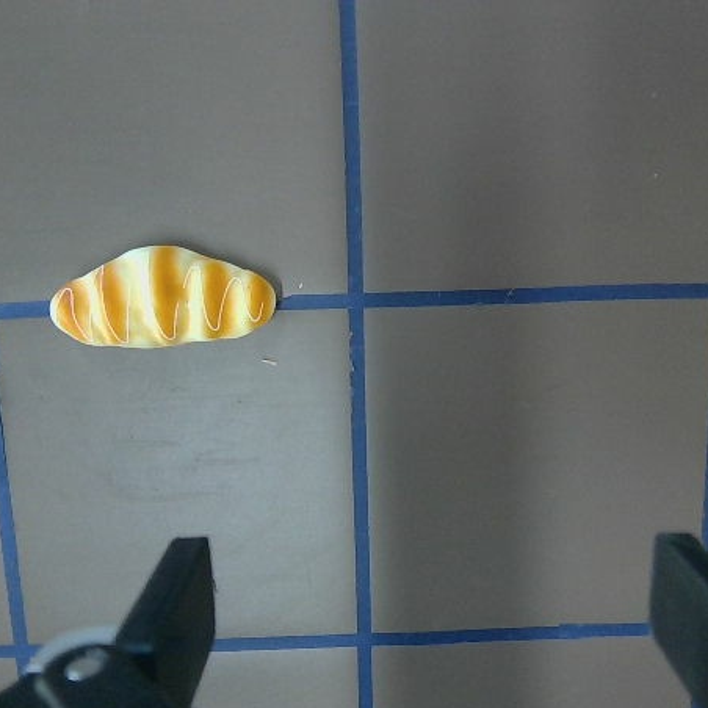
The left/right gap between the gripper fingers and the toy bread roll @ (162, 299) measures 149 mm left.
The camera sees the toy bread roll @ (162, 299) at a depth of 443 mm.
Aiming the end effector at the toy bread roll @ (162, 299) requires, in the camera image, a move up.
